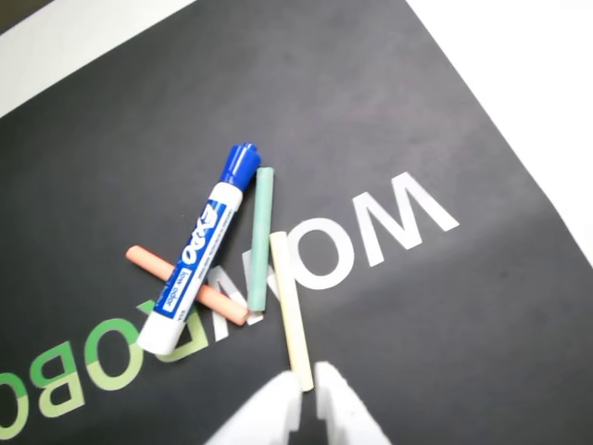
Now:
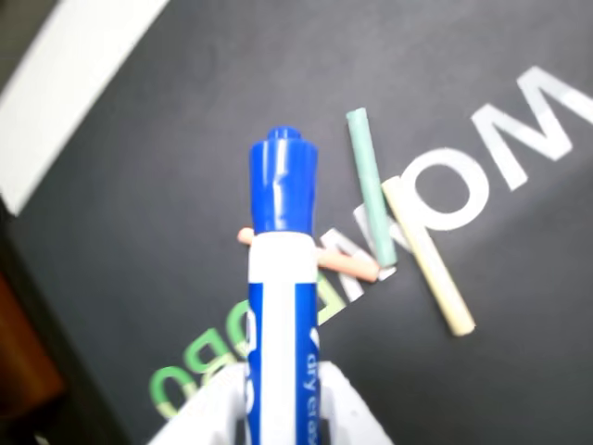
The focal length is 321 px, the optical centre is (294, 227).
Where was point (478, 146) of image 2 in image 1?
[353, 223]
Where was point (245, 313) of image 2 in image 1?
[109, 332]
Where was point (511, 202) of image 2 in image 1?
[367, 277]
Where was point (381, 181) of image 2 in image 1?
[270, 232]
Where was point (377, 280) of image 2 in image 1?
[245, 324]
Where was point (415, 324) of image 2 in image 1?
[268, 375]
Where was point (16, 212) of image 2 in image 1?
out of view
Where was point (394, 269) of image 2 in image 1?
[262, 316]
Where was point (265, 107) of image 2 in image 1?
[190, 142]
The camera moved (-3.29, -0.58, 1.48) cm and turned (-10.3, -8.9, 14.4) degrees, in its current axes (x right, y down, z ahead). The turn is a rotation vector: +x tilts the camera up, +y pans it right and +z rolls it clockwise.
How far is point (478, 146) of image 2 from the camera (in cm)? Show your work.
Match in image 1: (353, 223)
Lens distortion: small
Corrected for the turn = (353, 223) rotated by (10.3, 8.9, -14.4) degrees = (398, 141)
Shift in x = 398 − 478 = -80 px
Pixels from centre = 398 − 294 = 104 px
Depth = (focal length × move right − pixels from centre × move ahead) ÷ shift = (321 × (-3.29) − 104 × 1.48) ÷ (-80) = (-1056.09 − 153.92) ÷ (-80) = -1210.01 ÷ (-80) = 15.1 cm
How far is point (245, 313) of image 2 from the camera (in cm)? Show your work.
Match in image 1: (109, 332)
Lens distortion: small
Corrected for the turn = (109, 332) rotated by (10.3, 8.9, -14.4) degrees = (198, 298)
Shift in x = 198 − 245 = -47 px
Pixels from centre = 198 − 294 = -96 px
Depth = (focal length × move right − pixels from centre × move ahead) ÷ shift = (321 × (-3.29) − (-96) × 1.48) ÷ (-47) = (-1056.09 − (-142.08)) ÷ (-47) = -914.01 ÷ (-47) = 19.4 cm
